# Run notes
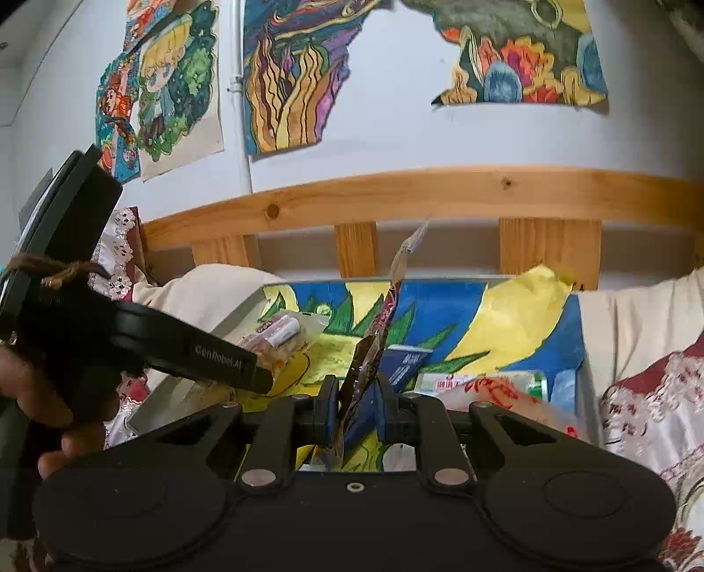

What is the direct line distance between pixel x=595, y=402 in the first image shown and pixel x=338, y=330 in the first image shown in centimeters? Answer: 25.3
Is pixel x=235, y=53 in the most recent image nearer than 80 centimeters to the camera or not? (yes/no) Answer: yes
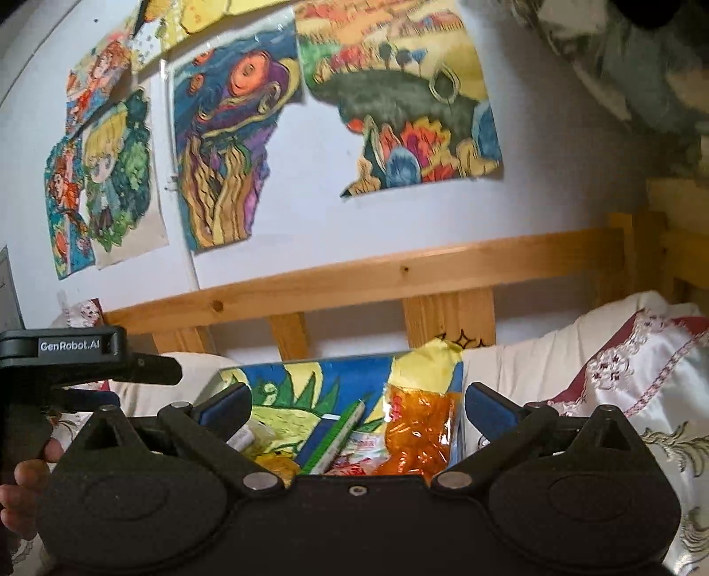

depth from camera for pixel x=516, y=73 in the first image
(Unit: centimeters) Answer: 29.5
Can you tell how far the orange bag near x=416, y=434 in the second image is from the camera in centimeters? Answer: 26.6
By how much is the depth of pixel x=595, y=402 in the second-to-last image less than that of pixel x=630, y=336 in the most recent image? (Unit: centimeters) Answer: 7.8
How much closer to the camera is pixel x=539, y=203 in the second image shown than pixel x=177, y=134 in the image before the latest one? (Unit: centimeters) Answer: 8.7
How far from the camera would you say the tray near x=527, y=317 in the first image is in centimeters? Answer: 26.2
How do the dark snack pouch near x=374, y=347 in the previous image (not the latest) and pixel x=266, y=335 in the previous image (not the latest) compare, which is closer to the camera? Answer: dark snack pouch near x=374, y=347 in the previous image (not the latest)
